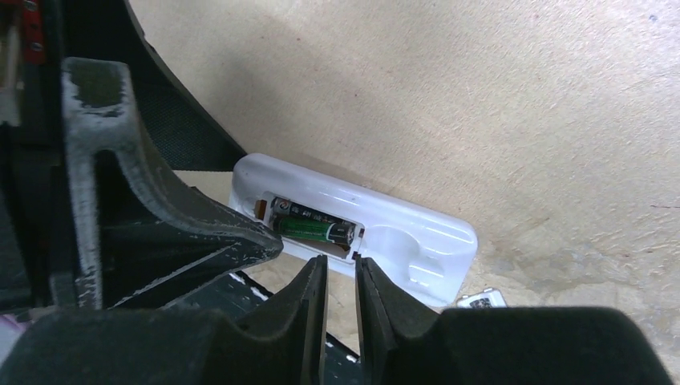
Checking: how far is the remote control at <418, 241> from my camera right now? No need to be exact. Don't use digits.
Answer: one hundred sixty-nine millimetres
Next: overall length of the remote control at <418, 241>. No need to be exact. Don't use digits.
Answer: one hundred thirty millimetres
